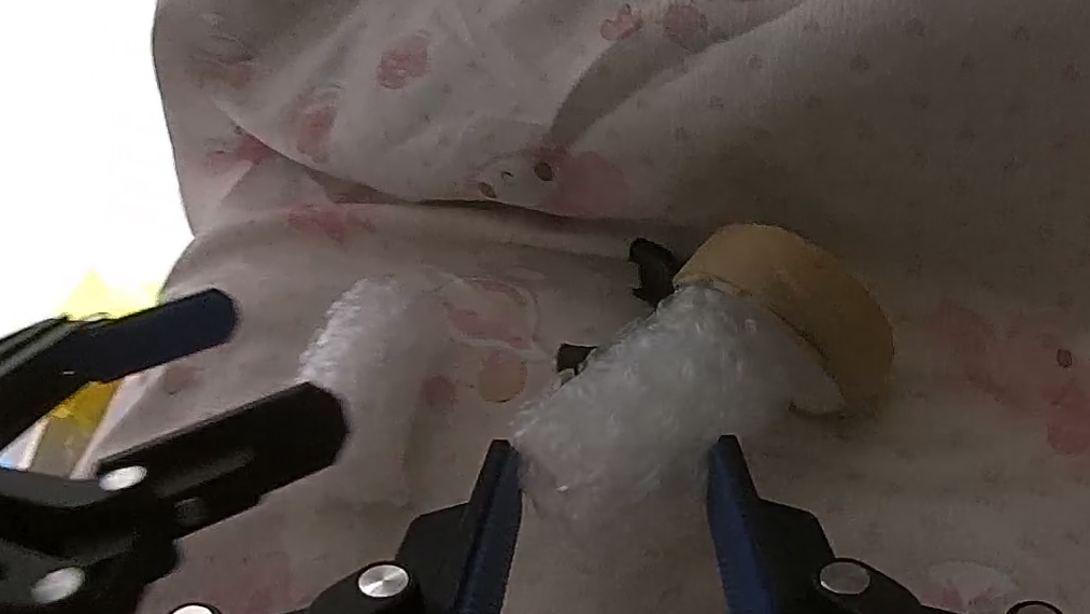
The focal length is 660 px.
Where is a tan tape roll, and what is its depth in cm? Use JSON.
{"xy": [773, 268], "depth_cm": 13.2}
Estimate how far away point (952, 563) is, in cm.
11.2
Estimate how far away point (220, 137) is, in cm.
34.0
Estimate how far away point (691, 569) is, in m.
0.128
